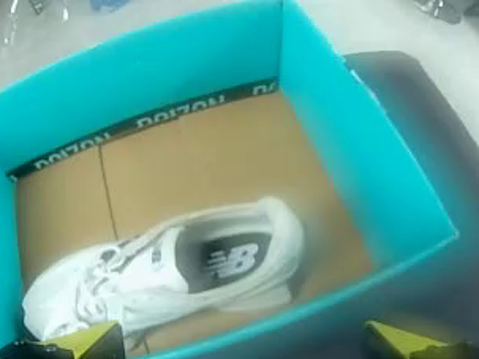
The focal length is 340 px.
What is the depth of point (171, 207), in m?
0.372
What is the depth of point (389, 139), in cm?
23.8
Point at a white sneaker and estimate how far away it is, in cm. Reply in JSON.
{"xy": [228, 258], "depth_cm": 29.4}
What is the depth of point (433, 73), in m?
1.488
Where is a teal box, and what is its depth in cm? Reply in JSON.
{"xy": [174, 60], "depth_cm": 33.1}
